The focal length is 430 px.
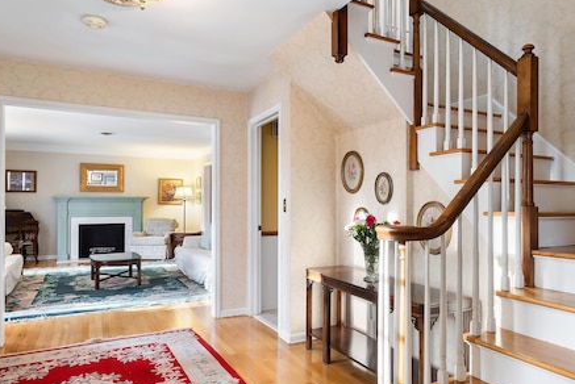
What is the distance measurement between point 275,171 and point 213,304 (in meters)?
1.63

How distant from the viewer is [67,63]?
4.11m

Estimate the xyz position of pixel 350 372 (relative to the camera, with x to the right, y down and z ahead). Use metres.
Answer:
(0.46, 1.31, 2.99)

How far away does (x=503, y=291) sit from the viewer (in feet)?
6.59

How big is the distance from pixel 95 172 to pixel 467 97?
8.67m

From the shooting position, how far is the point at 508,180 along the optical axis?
209cm

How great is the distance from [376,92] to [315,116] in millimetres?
983

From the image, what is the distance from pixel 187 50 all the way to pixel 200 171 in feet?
24.3

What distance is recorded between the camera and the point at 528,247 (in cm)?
208

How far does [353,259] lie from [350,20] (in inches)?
78.7

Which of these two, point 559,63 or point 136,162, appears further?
point 136,162

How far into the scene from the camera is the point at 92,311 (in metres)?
4.97

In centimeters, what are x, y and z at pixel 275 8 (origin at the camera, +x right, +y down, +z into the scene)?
(-7, -118, 286)

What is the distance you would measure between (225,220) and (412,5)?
9.12ft

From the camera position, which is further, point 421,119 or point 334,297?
point 334,297

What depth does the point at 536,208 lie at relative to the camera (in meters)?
2.10

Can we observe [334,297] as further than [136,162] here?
No

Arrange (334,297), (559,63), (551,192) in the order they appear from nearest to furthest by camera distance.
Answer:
(551,192), (559,63), (334,297)

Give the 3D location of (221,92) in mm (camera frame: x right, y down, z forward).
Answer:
(-696, -1064, 4783)

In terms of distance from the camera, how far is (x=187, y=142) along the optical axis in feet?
28.5

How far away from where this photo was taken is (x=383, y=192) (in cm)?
339

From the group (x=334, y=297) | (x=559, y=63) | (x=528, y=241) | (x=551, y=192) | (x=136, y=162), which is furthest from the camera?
(x=136, y=162)

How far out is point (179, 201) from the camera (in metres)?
10.8
